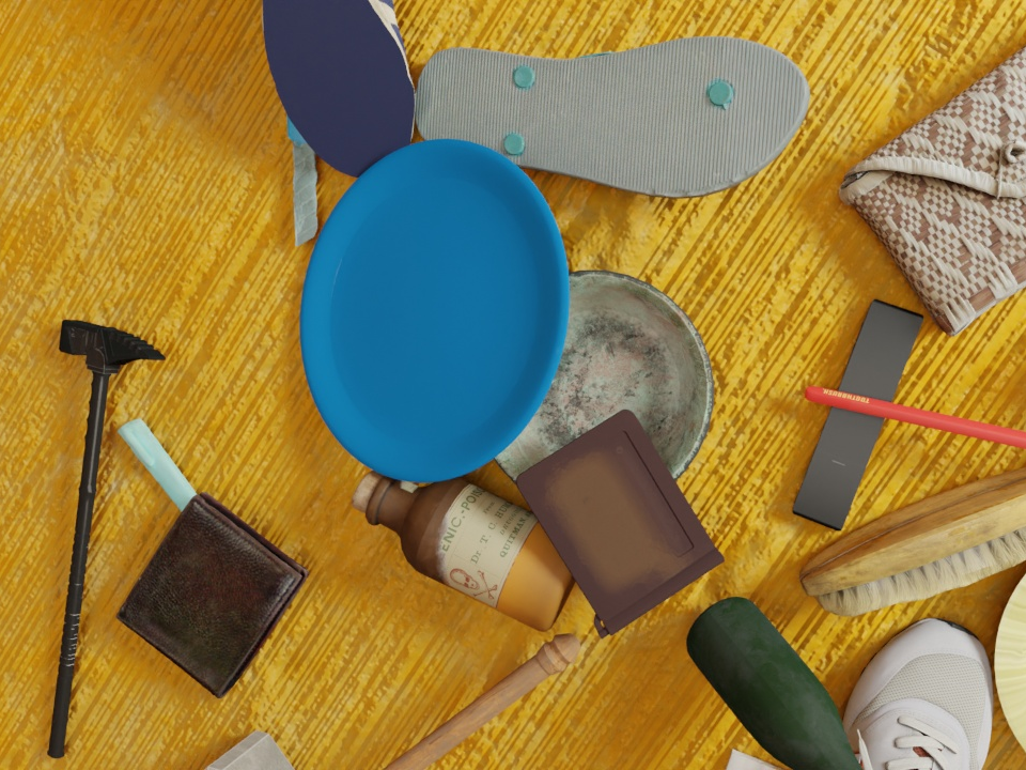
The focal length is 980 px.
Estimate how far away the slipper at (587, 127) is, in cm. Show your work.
Edge pixels: (415, 114), (806, 114)
True span across the line of sight ≈ 25.8 cm
Apparent span = 806 - 415 = 391 px
Distance from the camera = focal length * true span / apparent span = 980 * 25.8 / 391 = 64.7 cm
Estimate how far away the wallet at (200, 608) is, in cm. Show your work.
Edge pixels: (256, 531), (164, 655)
True span across the line of sight ≈ 11.0 cm
Apparent span = sqrt((256 - 164)^2 + (655 - 531)^2) = 154 px
Distance from the camera = focal length * true span / apparent span = 980 * 11.0 / 154 = 70.0 cm
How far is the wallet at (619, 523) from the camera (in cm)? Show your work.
Edge pixels: (568, 444), (665, 600)
True span across the line of sight ≈ 11.5 cm
Apparent span = sqrt((665 - 568)^2 + (600 - 444)^2) = 184 px
Distance from the camera = focal length * true span / apparent span = 980 * 11.5 / 184 = 61.2 cm
